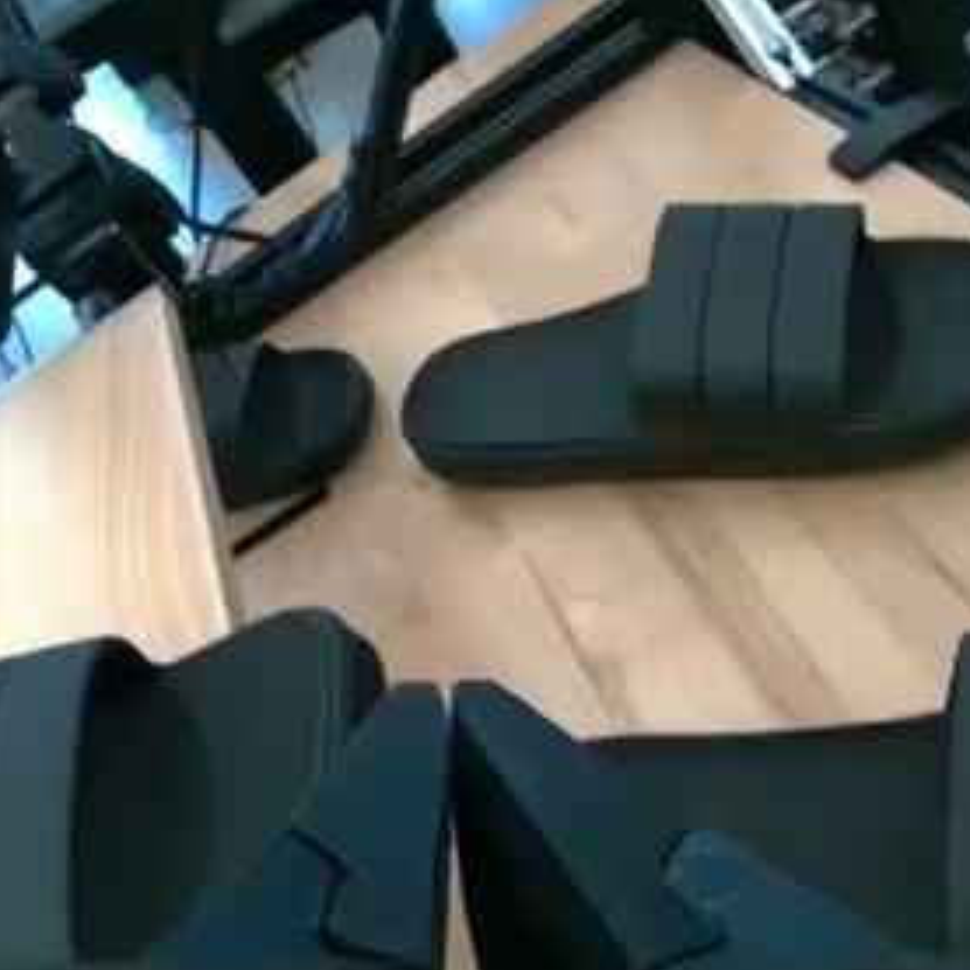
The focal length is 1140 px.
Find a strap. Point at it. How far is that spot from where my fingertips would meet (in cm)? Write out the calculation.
Where the fingertips would meet: at (433, 718), depth ≈ 11.0 cm
Strap: at (744, 309), depth ≈ 41.1 cm
Forward = object depth − fingertip depth = 41.1 − 11.0 = 30.1 cm
Right of the fingertips ≈ 14.1 cm
Down from the fingertips ≈ -9.5 cm
Distance = √(forward² + right² + down²) = √(30.1² + 14.1² + (-9.5)²) = 34.6 cm
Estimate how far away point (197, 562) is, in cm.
35.9
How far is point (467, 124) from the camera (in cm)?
72.6
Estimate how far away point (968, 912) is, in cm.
23.9
